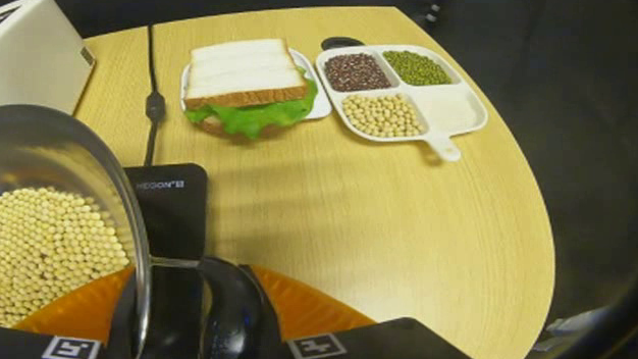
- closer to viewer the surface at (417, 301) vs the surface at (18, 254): The surface at (18, 254)
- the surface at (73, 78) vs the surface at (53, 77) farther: The surface at (73, 78)
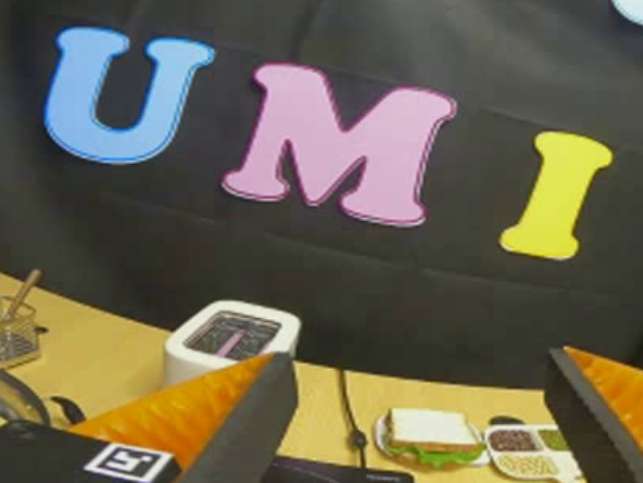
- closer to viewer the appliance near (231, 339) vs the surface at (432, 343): The appliance near (231, 339)
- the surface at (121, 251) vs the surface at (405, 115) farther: The surface at (121, 251)
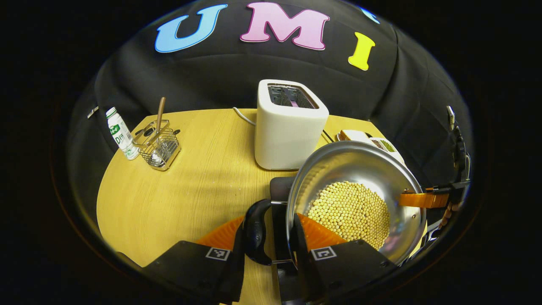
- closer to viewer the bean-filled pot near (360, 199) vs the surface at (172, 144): The bean-filled pot near (360, 199)
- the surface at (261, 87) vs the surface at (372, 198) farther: The surface at (261, 87)
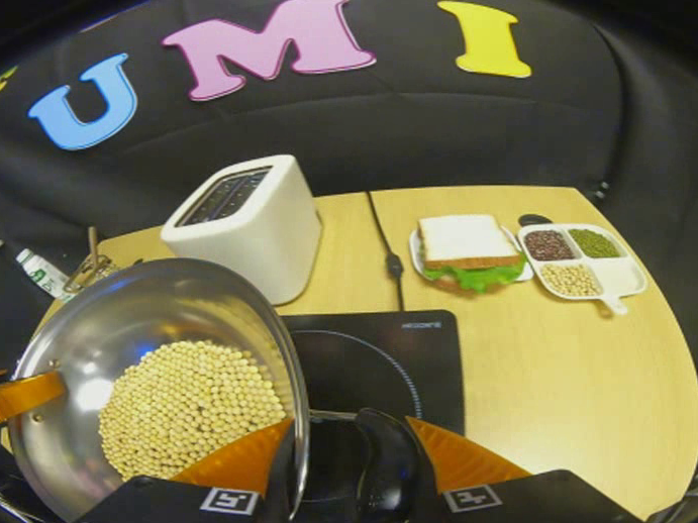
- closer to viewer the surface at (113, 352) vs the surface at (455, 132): The surface at (113, 352)
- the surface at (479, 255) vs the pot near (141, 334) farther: The surface at (479, 255)
